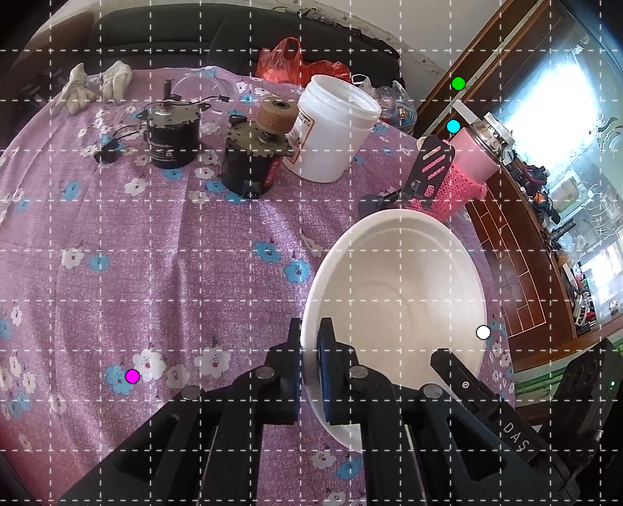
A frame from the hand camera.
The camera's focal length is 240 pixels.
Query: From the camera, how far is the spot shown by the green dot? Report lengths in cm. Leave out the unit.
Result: 91.3
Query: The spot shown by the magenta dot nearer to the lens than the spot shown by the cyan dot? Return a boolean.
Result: true
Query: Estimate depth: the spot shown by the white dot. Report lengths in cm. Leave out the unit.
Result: 14.2
